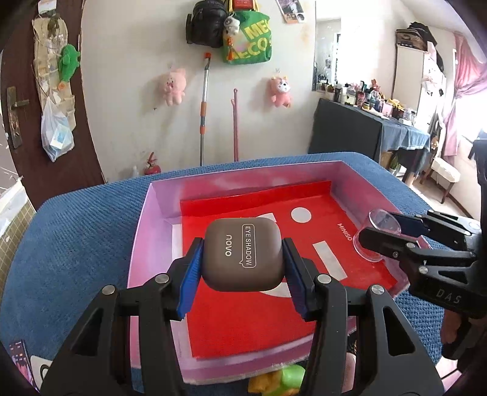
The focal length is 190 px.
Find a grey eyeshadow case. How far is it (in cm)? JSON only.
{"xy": [242, 252], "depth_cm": 10.3}
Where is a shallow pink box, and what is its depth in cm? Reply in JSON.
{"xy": [158, 241], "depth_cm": 22.3}
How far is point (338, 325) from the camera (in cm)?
4.7
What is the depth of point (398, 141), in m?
1.01
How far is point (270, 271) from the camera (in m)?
0.10
